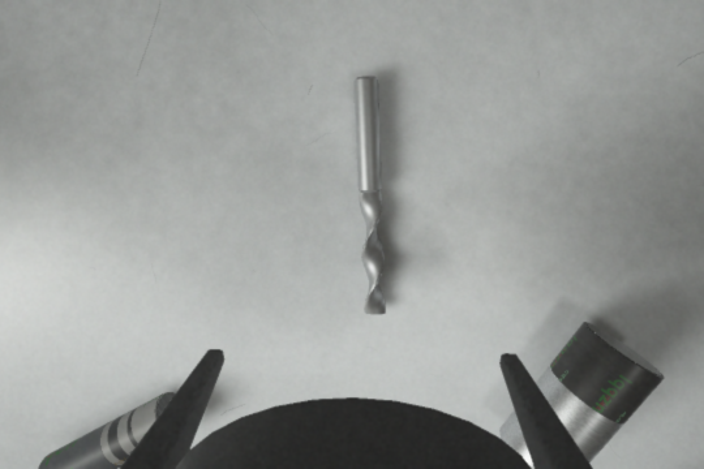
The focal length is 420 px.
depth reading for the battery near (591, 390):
0.16 m
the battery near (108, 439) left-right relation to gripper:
left
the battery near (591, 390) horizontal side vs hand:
right
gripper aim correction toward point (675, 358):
0.14 m right, 0.04 m down
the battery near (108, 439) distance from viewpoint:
0.19 m
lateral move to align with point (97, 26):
0.10 m left
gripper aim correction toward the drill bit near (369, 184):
0.00 m right, 0.04 m up
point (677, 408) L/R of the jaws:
right
